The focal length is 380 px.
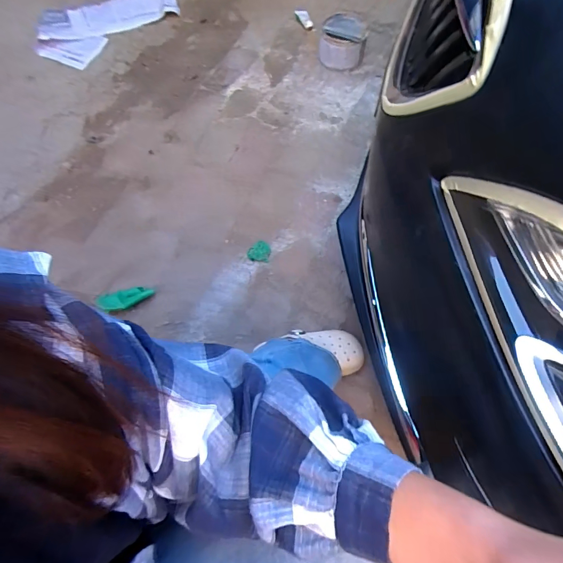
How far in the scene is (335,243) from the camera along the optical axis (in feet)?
3.304

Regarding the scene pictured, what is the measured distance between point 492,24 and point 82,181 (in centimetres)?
114.9

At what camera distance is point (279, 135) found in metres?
1.169

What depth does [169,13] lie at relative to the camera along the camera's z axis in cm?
144.5

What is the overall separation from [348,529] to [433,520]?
0.204 feet

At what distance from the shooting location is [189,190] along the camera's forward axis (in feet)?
3.581

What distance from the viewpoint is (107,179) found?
113.6cm

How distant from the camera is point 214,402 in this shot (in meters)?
0.302

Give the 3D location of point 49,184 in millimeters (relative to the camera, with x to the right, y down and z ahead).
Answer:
(-699, -292, 1133)

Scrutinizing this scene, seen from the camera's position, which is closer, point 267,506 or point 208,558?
point 267,506

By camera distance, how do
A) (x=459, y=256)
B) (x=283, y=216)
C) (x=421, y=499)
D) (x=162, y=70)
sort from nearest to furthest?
(x=421, y=499), (x=459, y=256), (x=283, y=216), (x=162, y=70)

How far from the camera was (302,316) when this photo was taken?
37.86 inches

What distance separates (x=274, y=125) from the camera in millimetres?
1177

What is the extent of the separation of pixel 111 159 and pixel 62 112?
251 millimetres

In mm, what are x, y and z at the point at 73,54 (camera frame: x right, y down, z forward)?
(-742, -810, 1342)

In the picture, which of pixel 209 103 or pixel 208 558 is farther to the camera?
pixel 209 103

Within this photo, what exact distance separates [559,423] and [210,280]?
32.06 inches

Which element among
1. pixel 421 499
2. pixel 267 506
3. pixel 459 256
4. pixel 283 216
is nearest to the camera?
pixel 421 499

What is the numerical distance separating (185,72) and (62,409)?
1.374 meters

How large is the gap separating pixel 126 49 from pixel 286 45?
592 mm

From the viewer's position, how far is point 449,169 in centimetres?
38.6

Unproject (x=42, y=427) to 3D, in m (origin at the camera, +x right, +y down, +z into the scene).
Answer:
(-0.121, 0.074, 0.191)

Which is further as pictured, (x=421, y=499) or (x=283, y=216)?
(x=283, y=216)
